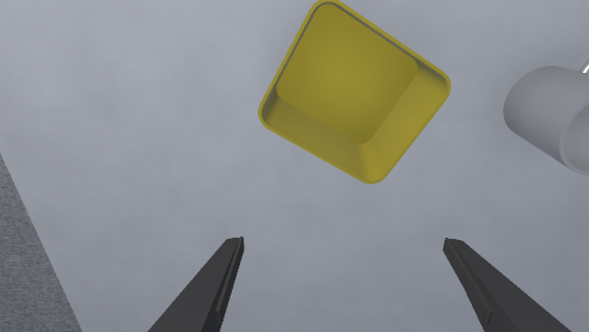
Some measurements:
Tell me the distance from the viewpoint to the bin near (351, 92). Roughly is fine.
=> about 31cm
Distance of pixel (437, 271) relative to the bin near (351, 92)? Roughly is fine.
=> about 24cm
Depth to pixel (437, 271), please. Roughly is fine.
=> about 39cm
